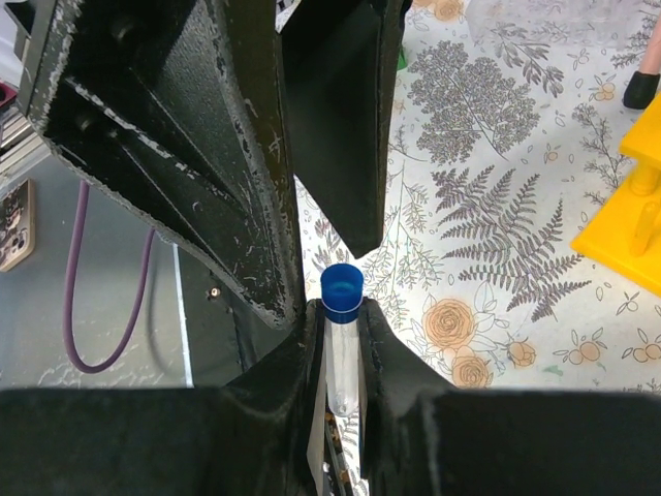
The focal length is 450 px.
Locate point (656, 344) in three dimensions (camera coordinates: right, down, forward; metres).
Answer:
(0.211, 0.062, 0.279)

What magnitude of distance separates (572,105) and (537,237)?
0.390 feet

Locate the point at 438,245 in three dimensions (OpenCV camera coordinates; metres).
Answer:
(0.090, -0.002, 0.372)

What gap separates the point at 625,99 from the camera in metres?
0.332

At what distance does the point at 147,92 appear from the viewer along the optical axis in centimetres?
10.8

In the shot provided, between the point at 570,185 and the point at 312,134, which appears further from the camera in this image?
the point at 570,185

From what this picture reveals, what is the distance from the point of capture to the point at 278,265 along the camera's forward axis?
0.114 meters

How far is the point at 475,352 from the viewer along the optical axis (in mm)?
328

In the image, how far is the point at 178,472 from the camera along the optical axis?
0.030m

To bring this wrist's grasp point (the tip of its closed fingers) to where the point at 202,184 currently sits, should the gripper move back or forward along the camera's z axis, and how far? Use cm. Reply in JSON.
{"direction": "back", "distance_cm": 3.6}

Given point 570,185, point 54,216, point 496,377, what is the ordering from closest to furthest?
point 496,377 < point 570,185 < point 54,216

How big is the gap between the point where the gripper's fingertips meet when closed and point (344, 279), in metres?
0.021

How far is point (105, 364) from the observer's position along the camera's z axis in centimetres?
42.6

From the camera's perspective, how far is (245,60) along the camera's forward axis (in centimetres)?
8.7

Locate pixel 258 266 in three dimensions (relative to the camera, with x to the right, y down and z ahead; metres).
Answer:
(-0.019, 0.005, 0.118)

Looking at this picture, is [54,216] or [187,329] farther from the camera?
[54,216]

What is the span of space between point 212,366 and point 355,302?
335 millimetres

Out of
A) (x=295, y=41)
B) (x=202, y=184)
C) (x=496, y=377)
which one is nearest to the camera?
(x=202, y=184)

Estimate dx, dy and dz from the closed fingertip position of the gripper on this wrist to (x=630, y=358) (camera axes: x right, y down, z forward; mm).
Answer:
(192, 52, 133)

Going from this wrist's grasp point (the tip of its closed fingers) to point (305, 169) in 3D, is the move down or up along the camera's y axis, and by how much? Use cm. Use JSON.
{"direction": "up", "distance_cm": 4.8}

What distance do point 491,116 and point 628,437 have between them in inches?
15.88

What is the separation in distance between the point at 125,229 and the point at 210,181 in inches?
20.24

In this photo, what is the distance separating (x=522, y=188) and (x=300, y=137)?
0.259 meters

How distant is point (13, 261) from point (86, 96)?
680 millimetres

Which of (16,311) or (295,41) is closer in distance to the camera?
(295,41)

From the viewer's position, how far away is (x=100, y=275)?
56.3 centimetres

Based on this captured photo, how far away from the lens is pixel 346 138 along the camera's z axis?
146mm
